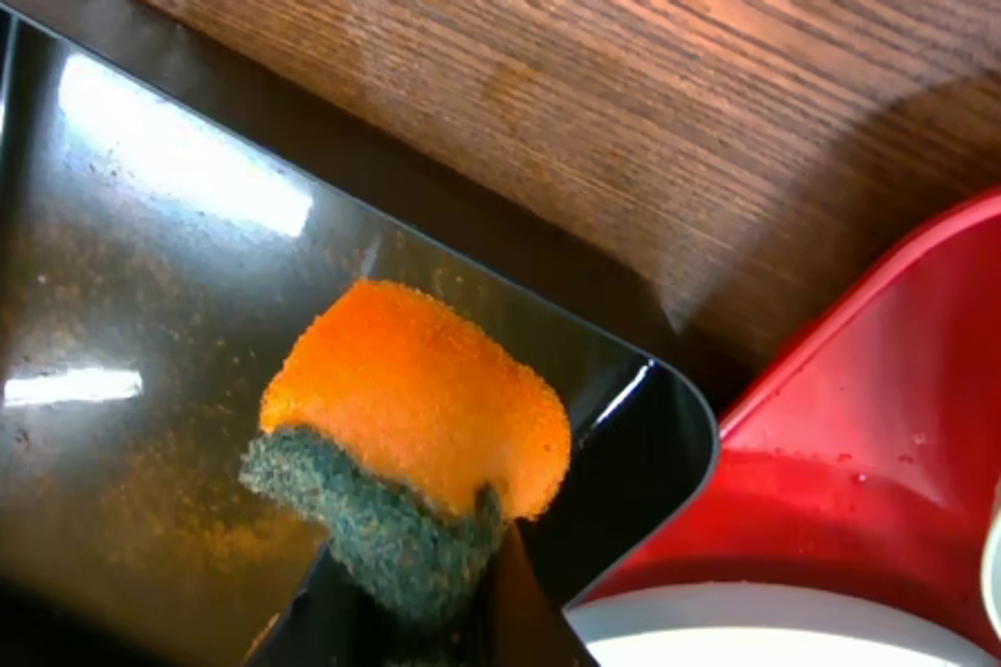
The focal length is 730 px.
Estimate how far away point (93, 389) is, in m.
0.23
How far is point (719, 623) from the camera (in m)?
0.18
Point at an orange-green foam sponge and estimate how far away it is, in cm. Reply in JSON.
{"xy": [398, 382], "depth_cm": 7.9}
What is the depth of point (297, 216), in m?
0.18
